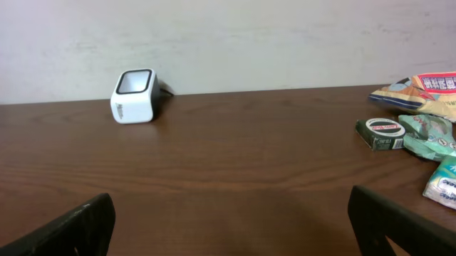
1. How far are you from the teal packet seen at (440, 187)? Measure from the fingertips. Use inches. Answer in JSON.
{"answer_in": 12.6}
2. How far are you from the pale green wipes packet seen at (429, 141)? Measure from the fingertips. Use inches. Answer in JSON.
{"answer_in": 15.2}
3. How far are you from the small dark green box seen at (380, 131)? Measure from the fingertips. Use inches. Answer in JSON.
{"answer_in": 15.0}
